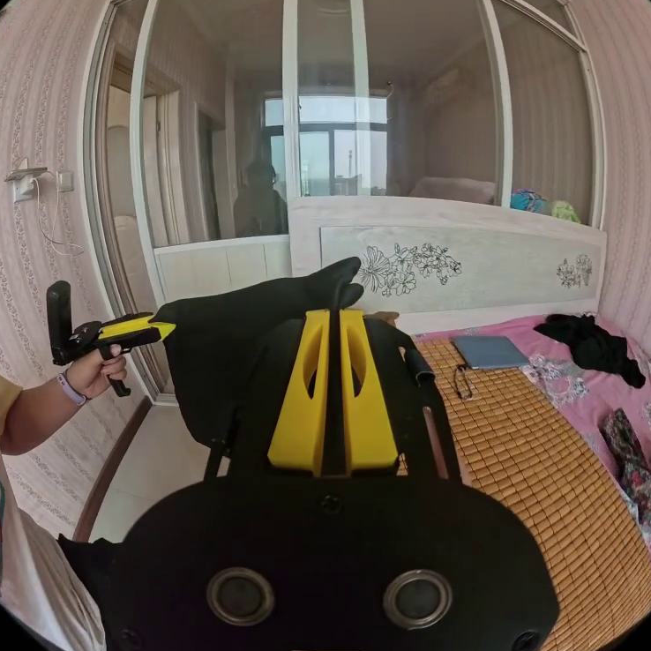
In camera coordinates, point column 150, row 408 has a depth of 52.1 in.
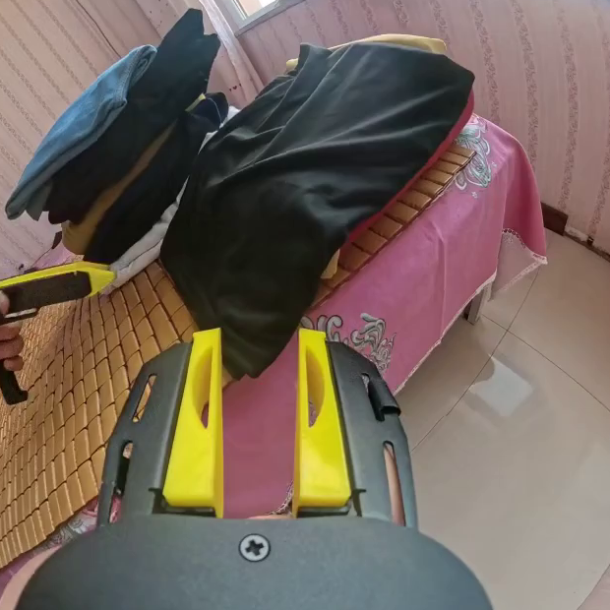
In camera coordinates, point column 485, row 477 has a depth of 17.8 in.
